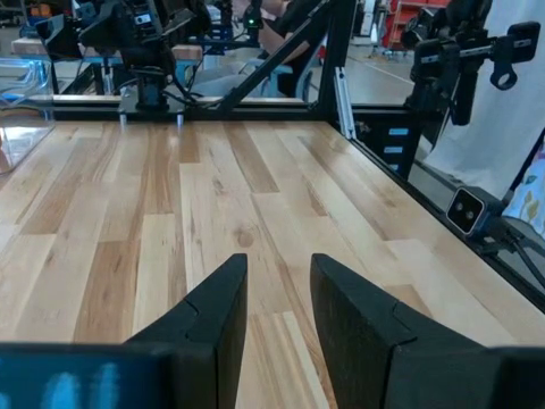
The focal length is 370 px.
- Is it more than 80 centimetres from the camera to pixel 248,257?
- No.
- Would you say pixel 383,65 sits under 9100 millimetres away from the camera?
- Yes.
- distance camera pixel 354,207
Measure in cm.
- Approximately 49.3 centimetres.
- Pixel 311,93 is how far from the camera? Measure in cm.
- Approximately 91.2 centimetres.
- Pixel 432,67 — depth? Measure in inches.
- Approximately 32.1 inches.
